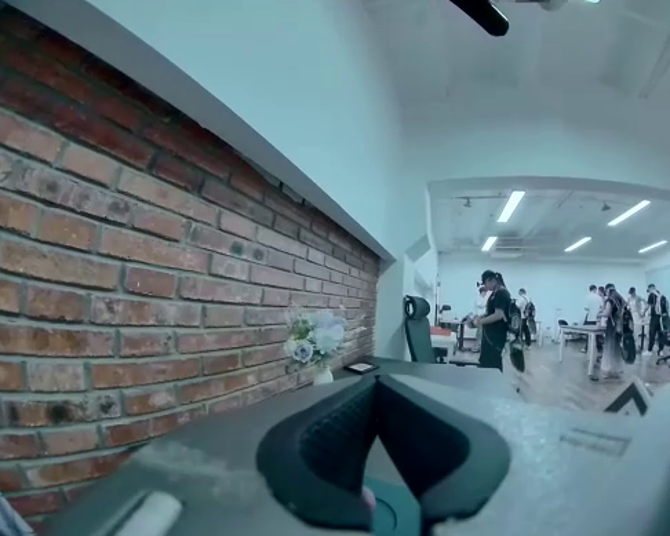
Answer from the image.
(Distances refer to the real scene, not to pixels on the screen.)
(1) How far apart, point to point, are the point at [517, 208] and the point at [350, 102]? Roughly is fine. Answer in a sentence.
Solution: I get 4.1 m.
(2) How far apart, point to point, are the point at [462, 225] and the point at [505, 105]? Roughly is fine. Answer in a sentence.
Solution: I get 3.1 m.
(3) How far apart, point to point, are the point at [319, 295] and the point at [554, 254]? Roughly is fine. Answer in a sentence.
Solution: I get 6.3 m.
